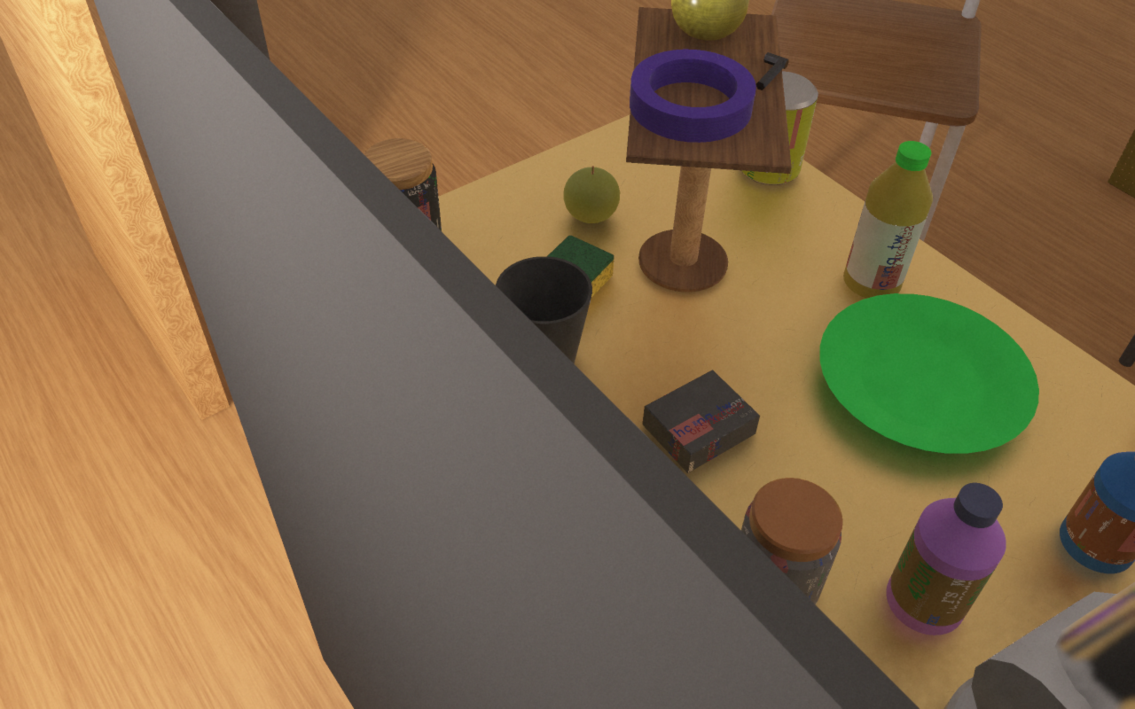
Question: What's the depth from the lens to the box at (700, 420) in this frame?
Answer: around 90.5 centimeters

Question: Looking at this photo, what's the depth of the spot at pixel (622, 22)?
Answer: around 304.9 centimeters

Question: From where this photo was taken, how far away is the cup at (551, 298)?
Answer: around 98.1 centimeters

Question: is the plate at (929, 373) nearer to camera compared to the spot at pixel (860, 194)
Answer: yes

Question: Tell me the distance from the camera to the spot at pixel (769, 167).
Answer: around 83.9 centimeters

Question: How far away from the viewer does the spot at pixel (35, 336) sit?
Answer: around 213.1 centimeters

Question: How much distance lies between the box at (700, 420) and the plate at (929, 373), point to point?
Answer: around 24.8 centimeters

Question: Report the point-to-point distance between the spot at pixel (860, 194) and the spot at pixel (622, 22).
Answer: around 98.5 centimeters

